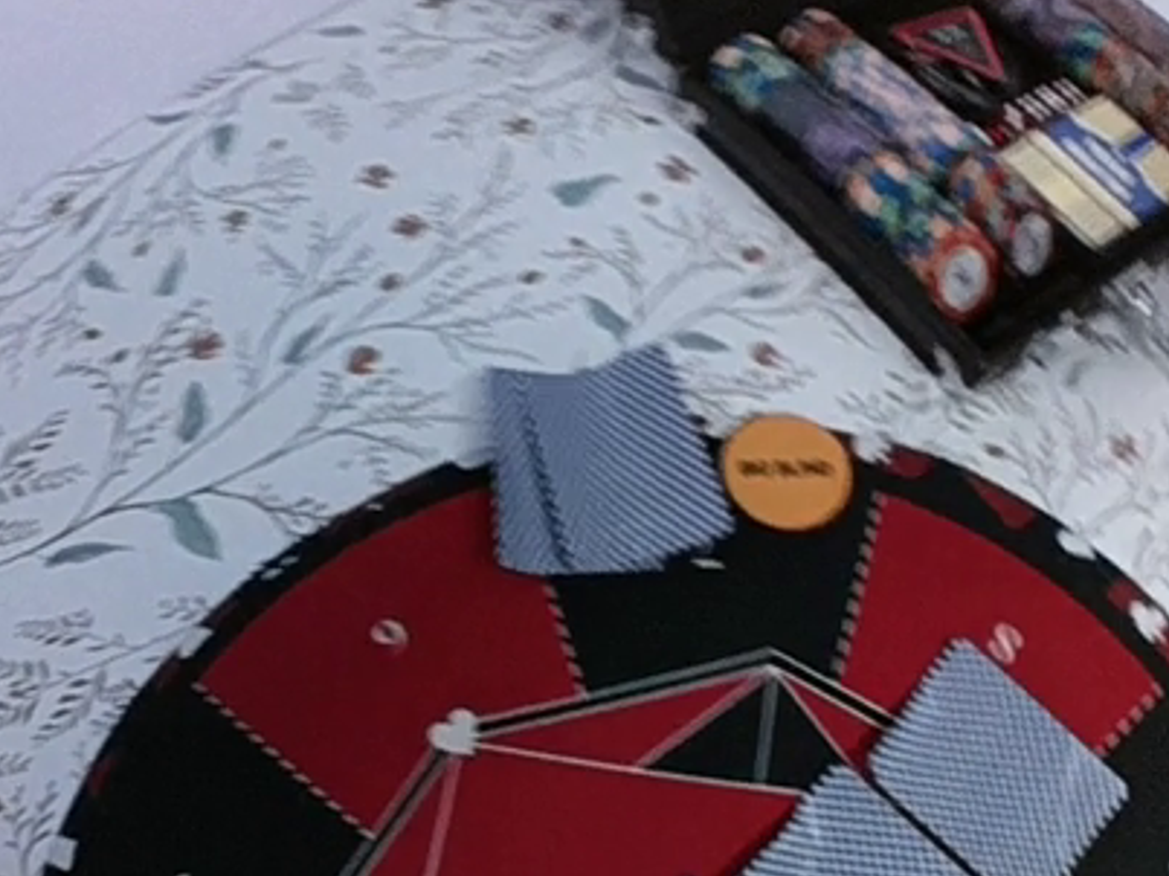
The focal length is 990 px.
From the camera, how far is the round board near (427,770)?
approx. 32.6cm
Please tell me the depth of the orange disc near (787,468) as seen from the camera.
approx. 36.1cm
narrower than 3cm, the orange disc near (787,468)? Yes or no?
no
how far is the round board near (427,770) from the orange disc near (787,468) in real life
approx. 17.1cm
